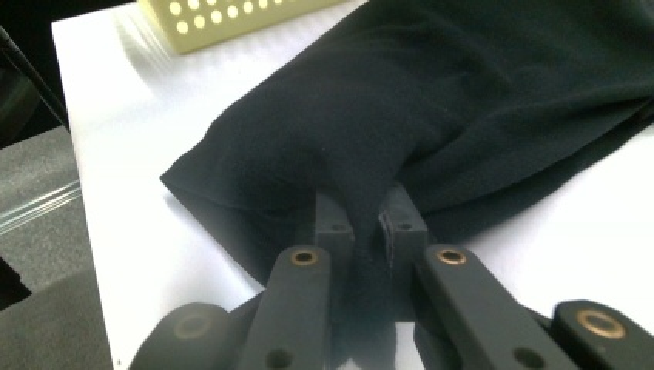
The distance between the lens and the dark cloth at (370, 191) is 99 mm.
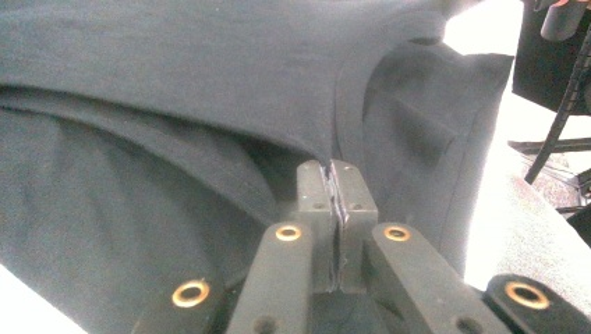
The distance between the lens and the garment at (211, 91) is 156 mm.
